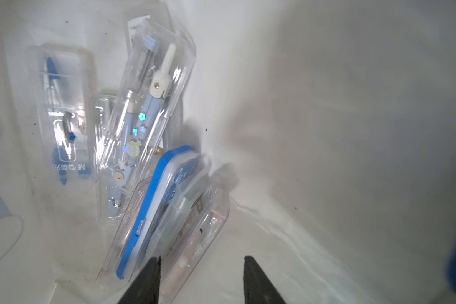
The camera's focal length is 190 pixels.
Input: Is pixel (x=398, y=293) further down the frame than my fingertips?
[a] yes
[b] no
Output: a
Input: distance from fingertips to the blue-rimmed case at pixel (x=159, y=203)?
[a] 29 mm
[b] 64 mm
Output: b
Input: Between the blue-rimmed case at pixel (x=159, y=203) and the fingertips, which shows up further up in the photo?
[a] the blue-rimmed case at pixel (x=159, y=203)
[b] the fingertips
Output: a
